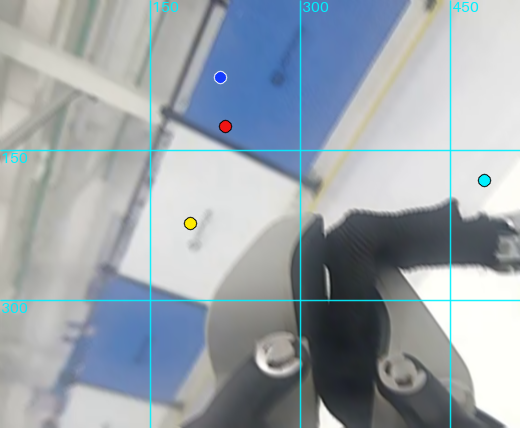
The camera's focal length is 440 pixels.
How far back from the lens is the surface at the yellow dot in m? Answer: 3.66 m
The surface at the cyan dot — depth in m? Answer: 1.54 m
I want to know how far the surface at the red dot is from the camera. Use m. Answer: 3.24 m
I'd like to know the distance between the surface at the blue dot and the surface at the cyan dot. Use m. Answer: 2.02 m
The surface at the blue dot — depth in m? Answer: 3.07 m
